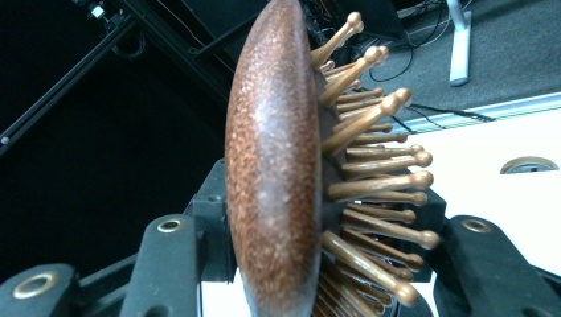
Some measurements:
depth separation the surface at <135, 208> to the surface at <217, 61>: 235 millimeters
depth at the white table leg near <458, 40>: 1346 millimeters
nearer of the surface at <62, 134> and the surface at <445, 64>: The surface at <62, 134>
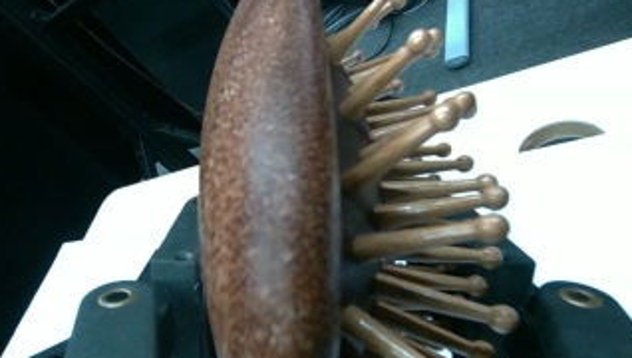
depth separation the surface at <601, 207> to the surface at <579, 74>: 83 millimeters
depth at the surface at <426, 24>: 1501 millimeters
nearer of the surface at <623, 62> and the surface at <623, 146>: The surface at <623, 146>
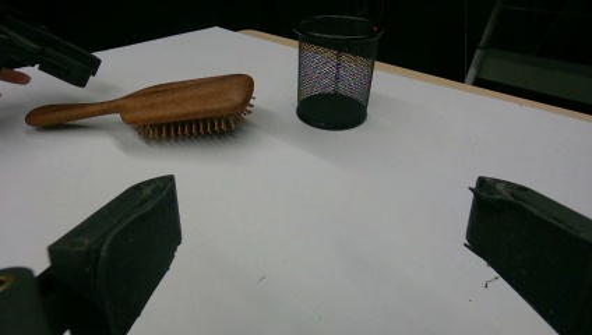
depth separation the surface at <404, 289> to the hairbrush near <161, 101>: 102 millimeters
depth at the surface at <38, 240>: 208 millimeters
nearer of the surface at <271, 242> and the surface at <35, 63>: The surface at <271, 242>
